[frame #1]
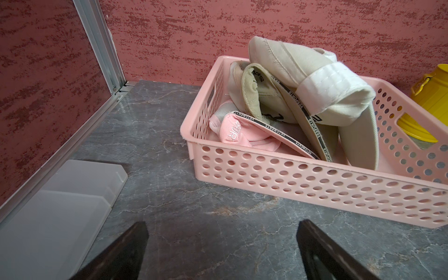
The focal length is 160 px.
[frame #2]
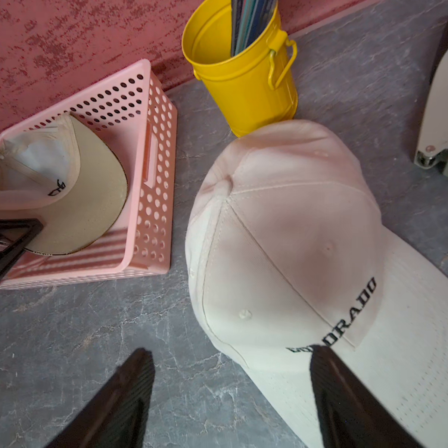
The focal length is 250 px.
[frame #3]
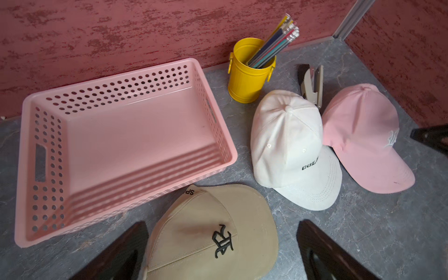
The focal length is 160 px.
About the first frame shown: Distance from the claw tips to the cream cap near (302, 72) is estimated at 144 millimeters.
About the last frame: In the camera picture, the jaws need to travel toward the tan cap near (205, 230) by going down.
